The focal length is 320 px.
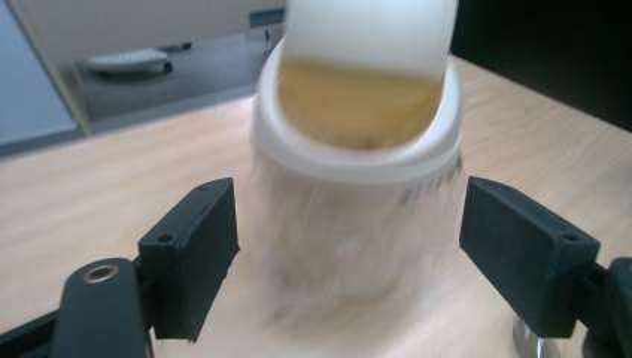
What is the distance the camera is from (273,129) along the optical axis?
17.6cm

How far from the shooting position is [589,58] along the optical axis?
952 millimetres

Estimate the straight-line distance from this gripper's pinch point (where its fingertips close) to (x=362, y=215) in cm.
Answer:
6.9

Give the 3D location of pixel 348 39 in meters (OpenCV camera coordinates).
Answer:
(0.017, -0.071, 0.164)

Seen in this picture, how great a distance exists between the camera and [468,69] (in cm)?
60.1

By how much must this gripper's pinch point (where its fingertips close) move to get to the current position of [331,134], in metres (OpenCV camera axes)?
(-0.002, -0.030, 0.060)

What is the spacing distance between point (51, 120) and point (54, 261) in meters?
1.251

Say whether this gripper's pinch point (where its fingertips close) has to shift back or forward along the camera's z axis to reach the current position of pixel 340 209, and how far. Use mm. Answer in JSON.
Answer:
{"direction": "forward", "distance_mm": 65}

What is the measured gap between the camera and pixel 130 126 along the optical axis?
1.392 metres

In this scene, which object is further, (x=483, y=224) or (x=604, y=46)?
(x=604, y=46)

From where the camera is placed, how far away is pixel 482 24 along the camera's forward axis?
1.224m

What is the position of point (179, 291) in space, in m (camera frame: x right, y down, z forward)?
(-0.028, 0.023, 0.066)

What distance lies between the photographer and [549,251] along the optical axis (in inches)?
2.65

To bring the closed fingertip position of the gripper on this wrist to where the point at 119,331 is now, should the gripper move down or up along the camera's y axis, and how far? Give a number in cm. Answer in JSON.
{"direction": "down", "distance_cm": 1.7}

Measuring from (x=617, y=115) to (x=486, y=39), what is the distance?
506mm

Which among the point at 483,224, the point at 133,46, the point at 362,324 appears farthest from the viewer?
the point at 133,46

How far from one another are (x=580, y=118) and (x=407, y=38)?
0.480m

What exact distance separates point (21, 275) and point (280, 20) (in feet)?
4.702

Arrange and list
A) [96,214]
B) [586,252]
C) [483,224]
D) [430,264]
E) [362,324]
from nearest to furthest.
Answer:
[586,252] → [483,224] → [362,324] → [430,264] → [96,214]

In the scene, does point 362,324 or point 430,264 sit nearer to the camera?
point 362,324

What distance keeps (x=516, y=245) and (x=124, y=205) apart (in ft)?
1.123

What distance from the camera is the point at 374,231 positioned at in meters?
0.184

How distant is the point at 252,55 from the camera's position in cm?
197.5

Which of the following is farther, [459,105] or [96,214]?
[96,214]

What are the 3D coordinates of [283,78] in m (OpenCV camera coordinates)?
(-0.017, -0.056, 0.181)

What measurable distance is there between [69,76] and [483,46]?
1686 mm

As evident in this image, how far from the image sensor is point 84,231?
295mm
